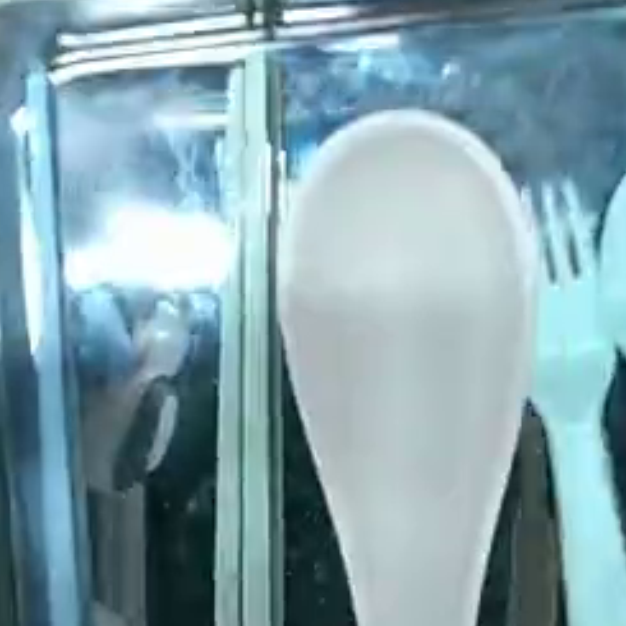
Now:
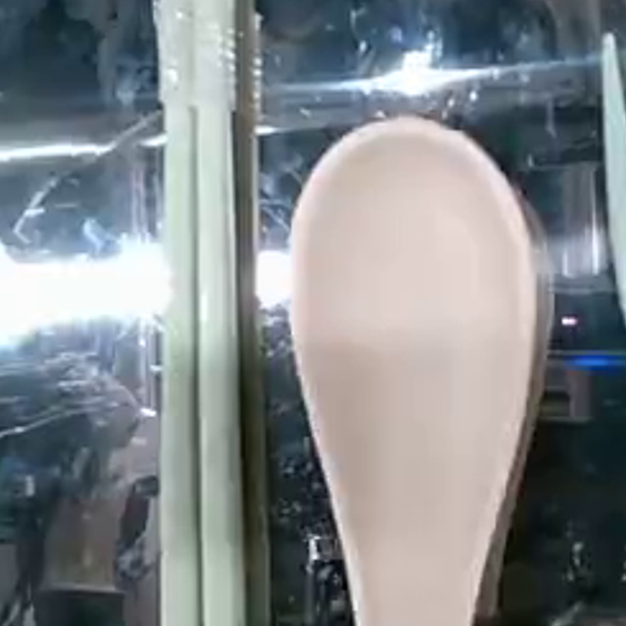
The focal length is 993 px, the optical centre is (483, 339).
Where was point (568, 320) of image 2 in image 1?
hidden
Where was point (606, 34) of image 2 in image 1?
hidden
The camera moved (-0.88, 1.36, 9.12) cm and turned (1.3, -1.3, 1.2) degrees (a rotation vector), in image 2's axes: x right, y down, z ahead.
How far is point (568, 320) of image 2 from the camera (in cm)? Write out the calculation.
In image 1: hidden, so can't triangulate
Depth by eye: about 15.4 cm
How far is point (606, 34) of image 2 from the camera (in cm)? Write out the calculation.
In image 1: hidden, so can't triangulate
Depth by eye: about 15.2 cm
